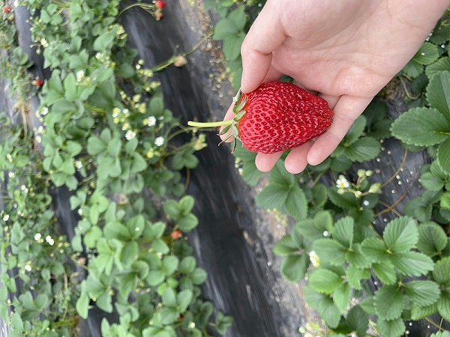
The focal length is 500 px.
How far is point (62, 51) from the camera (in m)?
0.538
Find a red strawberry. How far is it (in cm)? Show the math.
Location: (277, 117)
Edge pixels: (188, 123), (332, 111)
Size in the image = √((332 - 188)² + (123 - 111)²) = 144 px
Real size ≈ 10.8 cm
Distance from the camera = focal length × real size / size in the image = 500 × 10.8 / 144 = 37.5 cm
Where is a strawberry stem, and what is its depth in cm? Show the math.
Location: (209, 123)
Edge pixels: (187, 124), (232, 122)
Size in the image = √((232 - 187)² + (124 - 122)²) = 45 px
Real size ≈ 3.3 cm
Distance from the camera = focal length × real size / size in the image = 500 × 3.3 / 45 = 36.7 cm
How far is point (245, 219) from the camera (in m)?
0.514
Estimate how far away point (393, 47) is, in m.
0.376
